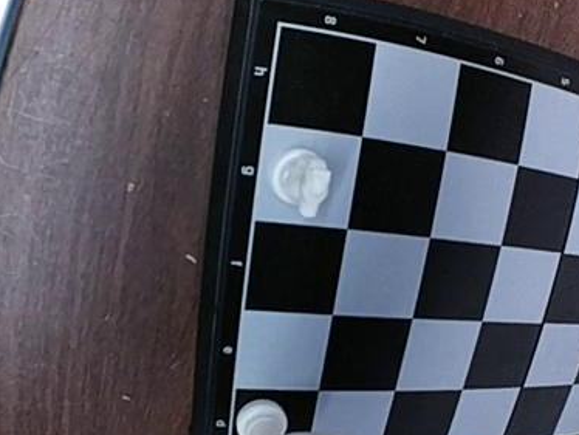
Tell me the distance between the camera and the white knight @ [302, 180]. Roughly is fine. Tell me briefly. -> The depth of the white knight @ [302, 180] is 0.16 metres.
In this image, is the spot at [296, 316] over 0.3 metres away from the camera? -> No
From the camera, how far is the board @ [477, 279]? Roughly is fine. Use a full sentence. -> In camera coordinates, the board @ [477, 279] has a depth of 0.19 metres.
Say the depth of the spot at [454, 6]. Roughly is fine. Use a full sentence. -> The estimated depth of the spot at [454, 6] from the camera is 0.18 metres.
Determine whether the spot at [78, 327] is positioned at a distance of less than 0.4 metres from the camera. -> Yes
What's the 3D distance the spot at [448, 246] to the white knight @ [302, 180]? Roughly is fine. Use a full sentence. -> The segment joining the spot at [448, 246] and the white knight @ [302, 180] has a length of 0.06 metres.
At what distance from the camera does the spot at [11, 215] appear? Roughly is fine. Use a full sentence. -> From the viewpoint of this photo, the spot at [11, 215] is 0.17 metres away.
